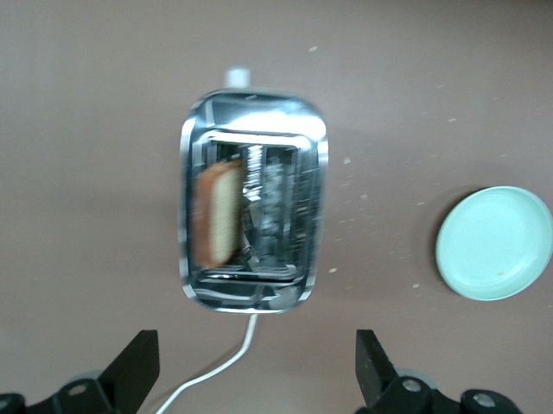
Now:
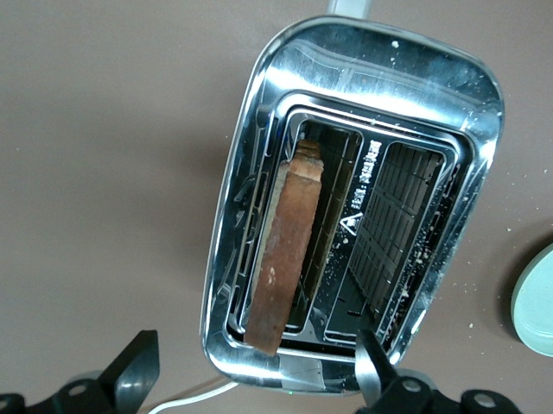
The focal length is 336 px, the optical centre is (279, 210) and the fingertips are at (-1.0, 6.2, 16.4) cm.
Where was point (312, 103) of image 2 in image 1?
[217, 134]
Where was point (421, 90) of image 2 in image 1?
[271, 116]
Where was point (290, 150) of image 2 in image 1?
[213, 160]
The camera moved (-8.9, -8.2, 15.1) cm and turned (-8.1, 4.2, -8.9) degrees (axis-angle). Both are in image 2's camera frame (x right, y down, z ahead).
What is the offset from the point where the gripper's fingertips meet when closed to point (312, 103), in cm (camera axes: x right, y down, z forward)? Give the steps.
Same point in image 1: (217, 134)
Lens distortion: small
With the camera's turn undone = (217, 134) rotated by (8.1, -4.2, 8.9) degrees = (205, 69)
Disparity in x = 205 - 312 = -107 px
Pixels from centre = 205 - 279 = -74 px
Depth = (focal length * move right - pixels from centre * move ahead) / disparity = (336 * (-8.9) - (-74) * 15.1) / (-107) = (-2990.4 - (-1117.4)) / (-107) = -1873 / (-107) = 17.5 cm
Right of the camera = (x - centre x) * depth / focal length = (312 - 279) * 17.5 / 336 = 1.7 cm
Down from the camera = (y - centre y) * depth / focal length = (103 - 210) * 17.5 / 336 = -5.6 cm
Offset = (right, down, depth) - fingertips = (1.7, -5.6, 17.5) - (-1.0, 6.2, 16.4) = (2.7, -11.8, 1.1) cm
Would closing now pinch that exact spot? no
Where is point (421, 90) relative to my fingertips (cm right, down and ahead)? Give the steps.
Same point in image 1: (271, 116)
Lens distortion: small
With the camera's turn undone = (271, 116) rotated by (8.1, -4.2, 8.9) degrees = (265, 60)
Disparity in x = 265 - 421 = -156 px
Pixels from centre = 265 - 279 = -14 px
Depth = (focal length * move right - pixels from centre * move ahead) / disparity = (336 * (-8.9) - (-14) * 15.1) / (-156) = (-2990.4 - (-211.4)) / (-156) = -2779 / (-156) = 17.8 cm
Right of the camera ~ 7.6 cm
Down from the camera ~ -6.5 cm
Offset = (right, down, depth) - fingertips = (7.6, -6.5, 17.8) - (-1.0, 6.2, 16.4) = (8.6, -12.7, 1.4) cm
Would closing now pinch that exact spot? no
